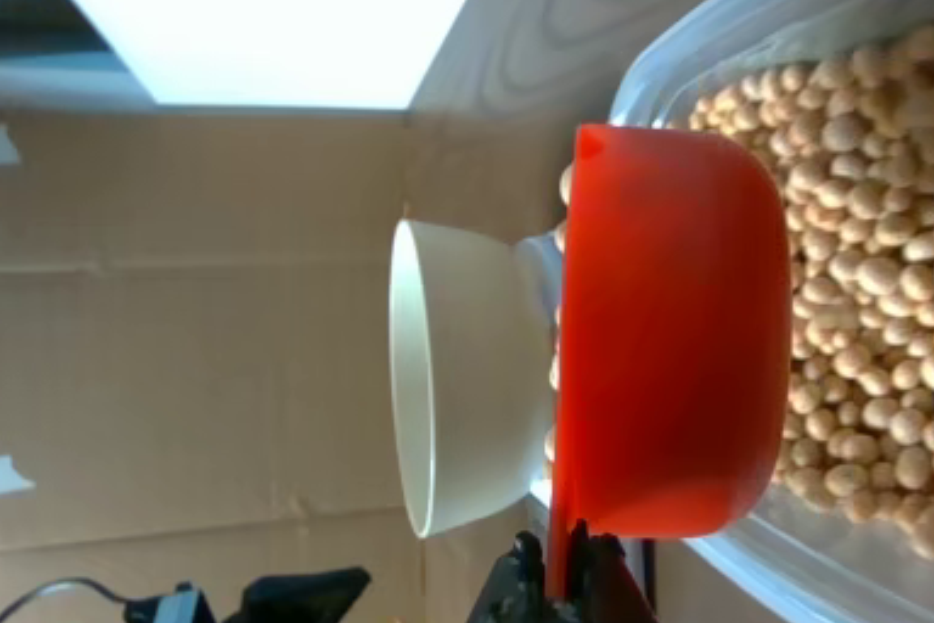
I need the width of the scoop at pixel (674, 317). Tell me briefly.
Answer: The true width of the scoop at pixel (674, 317) is 1.2 inches.
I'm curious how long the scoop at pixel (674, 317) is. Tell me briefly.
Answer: Tip to tip, the scoop at pixel (674, 317) measures about 2.2 inches.
